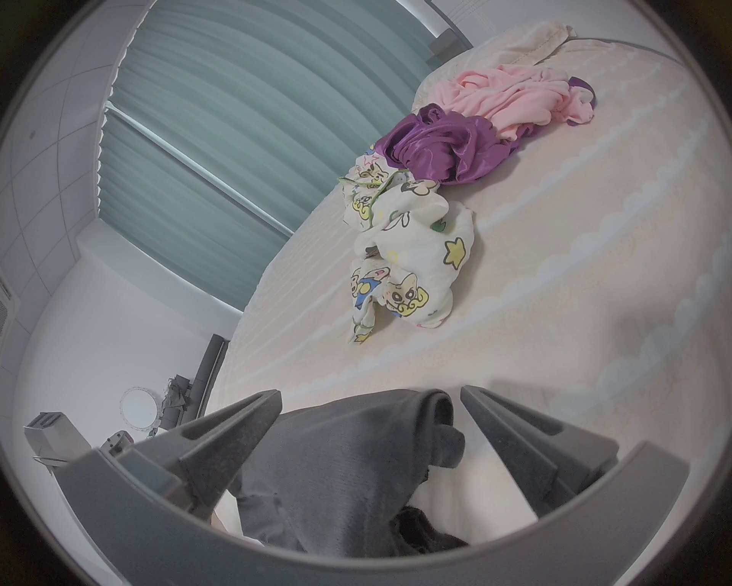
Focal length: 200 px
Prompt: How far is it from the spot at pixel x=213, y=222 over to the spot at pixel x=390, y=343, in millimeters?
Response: 2046 millimeters

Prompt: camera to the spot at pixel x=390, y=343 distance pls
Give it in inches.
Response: 6.9 inches

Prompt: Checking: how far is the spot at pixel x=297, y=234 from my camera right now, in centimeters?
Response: 113.8 centimeters

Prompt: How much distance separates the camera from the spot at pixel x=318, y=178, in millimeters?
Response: 1293 millimeters

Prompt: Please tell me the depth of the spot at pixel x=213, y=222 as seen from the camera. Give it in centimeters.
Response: 147.5 centimeters

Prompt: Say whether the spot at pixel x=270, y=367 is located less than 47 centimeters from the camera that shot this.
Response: yes

